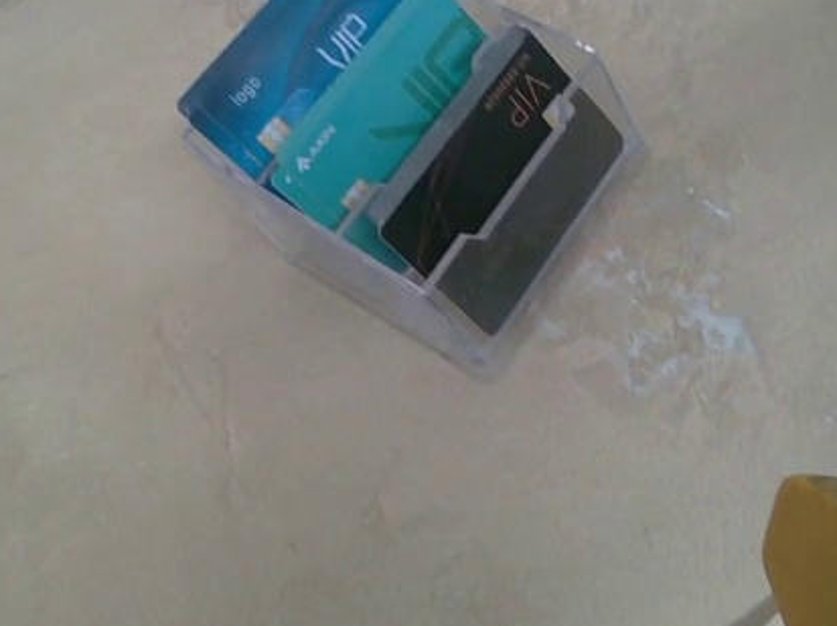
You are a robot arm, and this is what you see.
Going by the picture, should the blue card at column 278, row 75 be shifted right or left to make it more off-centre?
Left.
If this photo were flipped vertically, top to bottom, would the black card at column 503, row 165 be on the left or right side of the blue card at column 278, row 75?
Right.
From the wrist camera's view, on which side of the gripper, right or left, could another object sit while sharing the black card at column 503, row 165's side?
Right.
